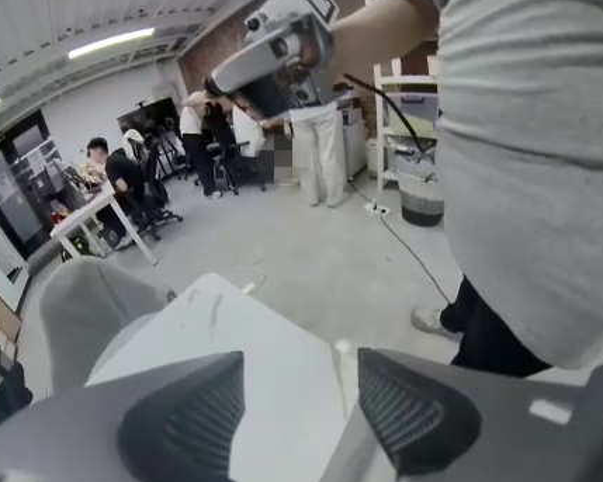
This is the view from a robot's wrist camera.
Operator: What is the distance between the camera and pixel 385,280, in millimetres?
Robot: 1209 millimetres.
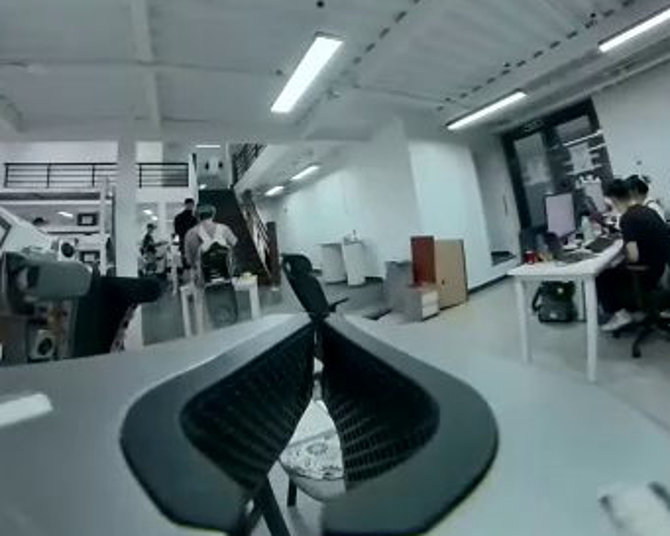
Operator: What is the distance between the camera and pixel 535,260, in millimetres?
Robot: 2056 millimetres.
